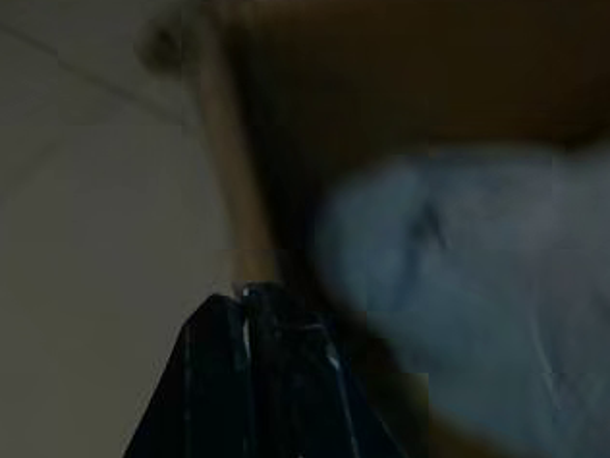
<question>quick check: the surface at (444, 178) or the surface at (284, 333) closer to cam?
1: the surface at (444, 178)
2: the surface at (284, 333)</question>
<answer>2</answer>
<question>Quick one: depth of the surface at (263, 360)?
1: 6.9 in
2: 3.2 in</question>
<answer>2</answer>
<question>how far away is the surface at (601, 331) from the surface at (284, 333)
1: 13.1 in
2: 19.1 in</question>
<answer>1</answer>
<question>What depth would a depth sensor at the camera report for the surface at (435, 229)?
1: 16.6 in
2: 8.1 in</question>
<answer>1</answer>
